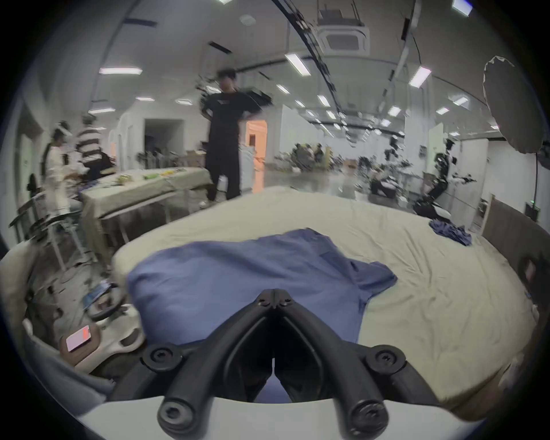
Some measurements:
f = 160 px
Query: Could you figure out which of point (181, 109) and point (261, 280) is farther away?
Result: point (181, 109)
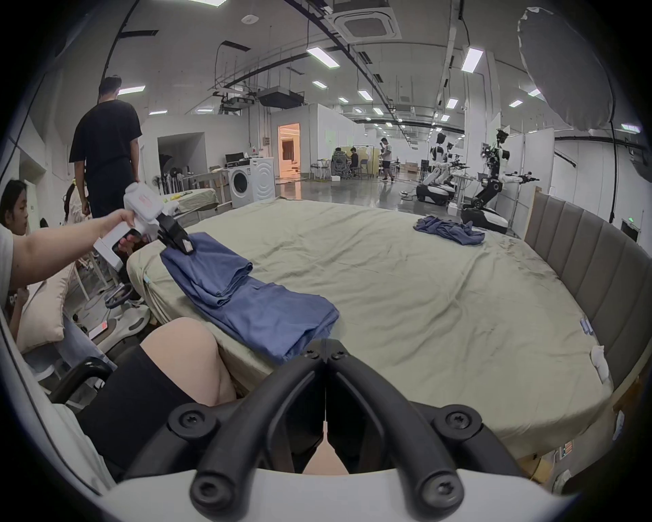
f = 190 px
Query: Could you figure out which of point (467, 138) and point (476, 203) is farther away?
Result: point (467, 138)
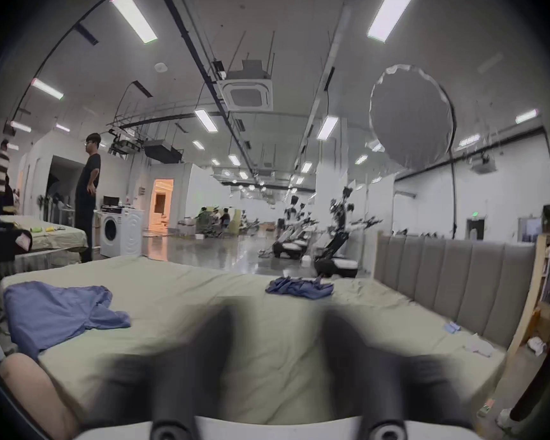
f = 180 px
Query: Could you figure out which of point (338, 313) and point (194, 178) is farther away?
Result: point (194, 178)
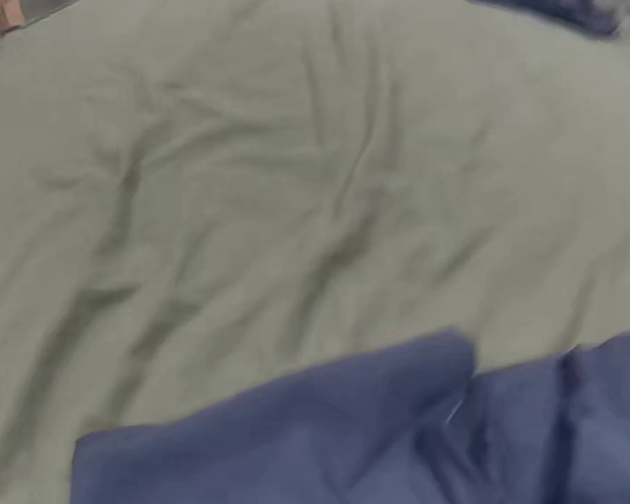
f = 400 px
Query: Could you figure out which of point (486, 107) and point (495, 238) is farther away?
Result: point (486, 107)
